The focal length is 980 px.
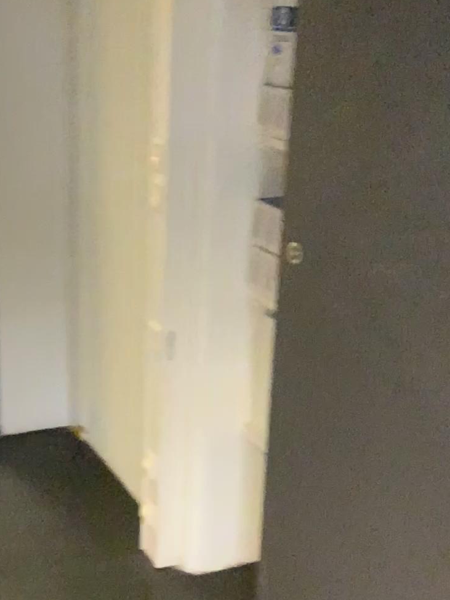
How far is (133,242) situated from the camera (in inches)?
118

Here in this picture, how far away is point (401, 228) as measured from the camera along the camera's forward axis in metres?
1.85

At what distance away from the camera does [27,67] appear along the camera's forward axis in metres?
3.33

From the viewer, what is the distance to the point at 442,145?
5.65 feet

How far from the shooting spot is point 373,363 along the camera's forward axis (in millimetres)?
1968

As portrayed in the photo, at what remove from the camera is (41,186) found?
3458 millimetres

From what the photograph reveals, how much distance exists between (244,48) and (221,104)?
0.14 m

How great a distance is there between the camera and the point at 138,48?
2.87 meters

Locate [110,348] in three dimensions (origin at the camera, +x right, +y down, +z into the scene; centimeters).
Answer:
(-38, 16, 327)

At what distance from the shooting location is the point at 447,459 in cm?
178

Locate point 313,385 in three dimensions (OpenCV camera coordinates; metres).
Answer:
(0.20, 0.19, 2.19)

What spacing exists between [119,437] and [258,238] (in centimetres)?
102

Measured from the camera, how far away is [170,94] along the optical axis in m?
2.46

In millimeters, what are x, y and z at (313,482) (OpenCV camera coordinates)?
(201, 415, 2226)
